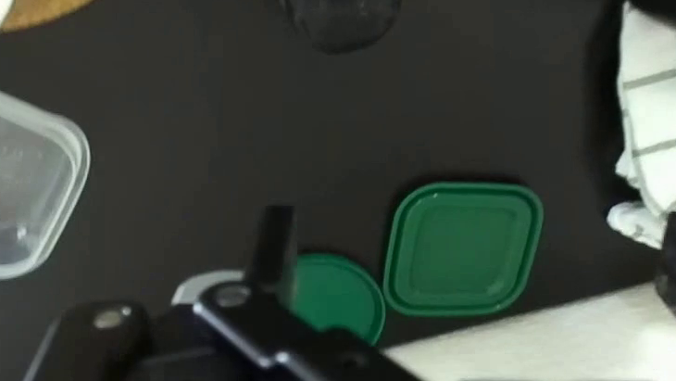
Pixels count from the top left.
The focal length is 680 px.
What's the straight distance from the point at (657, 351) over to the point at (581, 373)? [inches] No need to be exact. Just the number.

2

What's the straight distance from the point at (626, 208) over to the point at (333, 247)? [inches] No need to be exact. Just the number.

7

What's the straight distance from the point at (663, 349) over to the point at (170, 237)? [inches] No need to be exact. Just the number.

12

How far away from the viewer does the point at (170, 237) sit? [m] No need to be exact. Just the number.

0.37

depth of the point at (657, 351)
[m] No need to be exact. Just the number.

0.43

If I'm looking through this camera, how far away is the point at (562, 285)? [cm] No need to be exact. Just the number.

44

